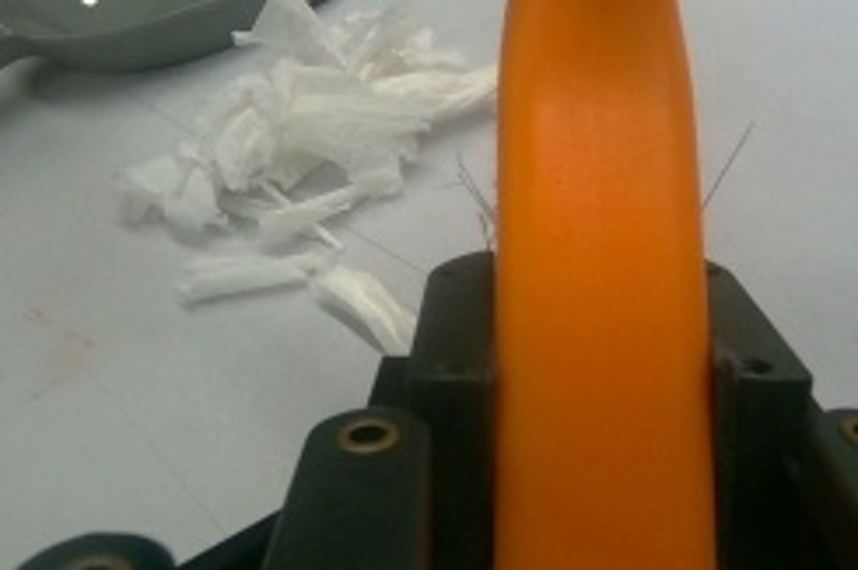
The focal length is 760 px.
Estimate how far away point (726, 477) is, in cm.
7.6
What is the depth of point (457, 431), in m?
0.076
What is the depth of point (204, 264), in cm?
26.7
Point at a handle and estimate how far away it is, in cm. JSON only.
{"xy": [604, 561], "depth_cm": 7.2}
